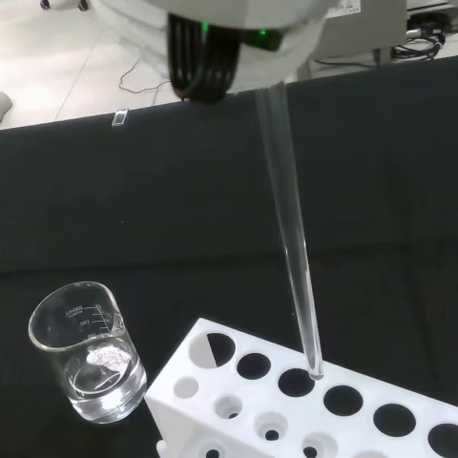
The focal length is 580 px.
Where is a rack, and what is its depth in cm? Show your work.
Location: (286, 410)
Edge pixels: (149, 387), (402, 387)
Size in pixels = 402 - 149 = 253 px
Actual size ≈ 15.0 cm
Depth = focal length × actual size / size in pixels = 580 × 15.0 / 253 = 34.4 cm
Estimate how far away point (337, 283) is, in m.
0.520
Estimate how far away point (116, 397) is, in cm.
45.4
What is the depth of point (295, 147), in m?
0.701
